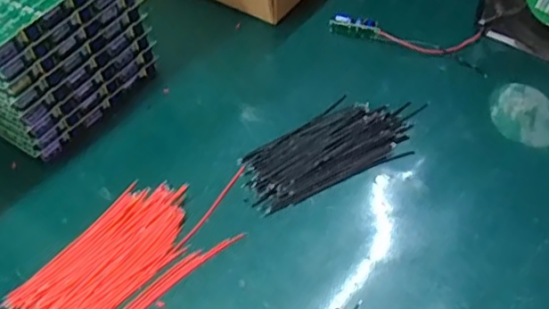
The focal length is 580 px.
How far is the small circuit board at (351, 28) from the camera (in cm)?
48.1
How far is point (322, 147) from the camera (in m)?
0.40
